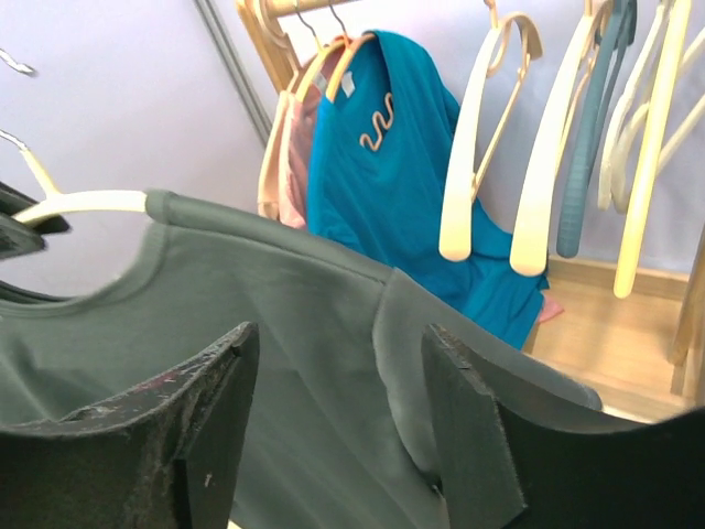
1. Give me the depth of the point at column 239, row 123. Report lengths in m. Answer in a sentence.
The distance from the camera to the point at column 239, row 123 is 1.049 meters.
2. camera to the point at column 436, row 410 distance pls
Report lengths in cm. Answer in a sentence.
The distance from the camera to the point at column 436, row 410 is 11.8 centimeters.
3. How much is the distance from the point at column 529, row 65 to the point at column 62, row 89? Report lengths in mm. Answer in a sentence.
A string stretched from the point at column 529, row 65 to the point at column 62, row 89 would measure 786 millimeters.
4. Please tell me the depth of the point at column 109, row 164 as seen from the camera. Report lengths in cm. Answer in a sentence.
Seen from the camera, the point at column 109, row 164 lies at a depth of 82.2 centimeters.
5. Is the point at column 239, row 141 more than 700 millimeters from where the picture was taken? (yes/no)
Yes
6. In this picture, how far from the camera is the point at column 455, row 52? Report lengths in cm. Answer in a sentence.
From the lens, the point at column 455, row 52 is about 70.9 centimeters away.
